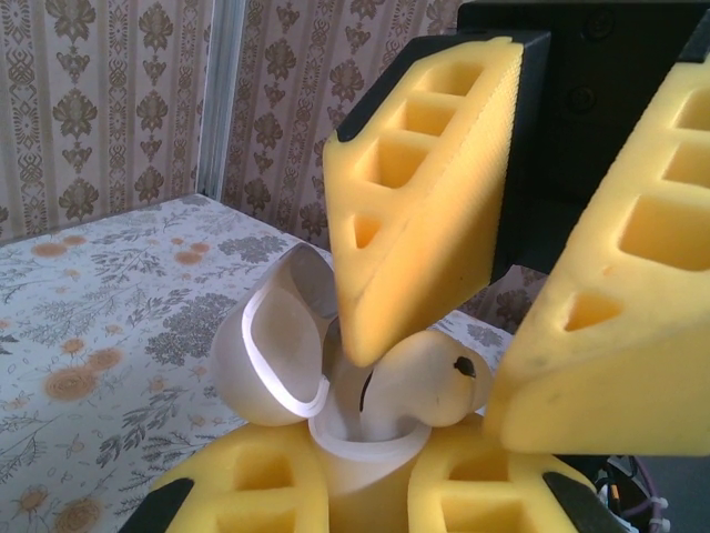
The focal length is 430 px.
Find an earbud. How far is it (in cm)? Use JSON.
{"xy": [427, 383], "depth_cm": 7.0}
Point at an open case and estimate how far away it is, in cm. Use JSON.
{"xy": [280, 378], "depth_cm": 6.9}
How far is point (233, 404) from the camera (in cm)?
6.6
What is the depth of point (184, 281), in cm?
61.5
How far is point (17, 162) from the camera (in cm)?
59.1
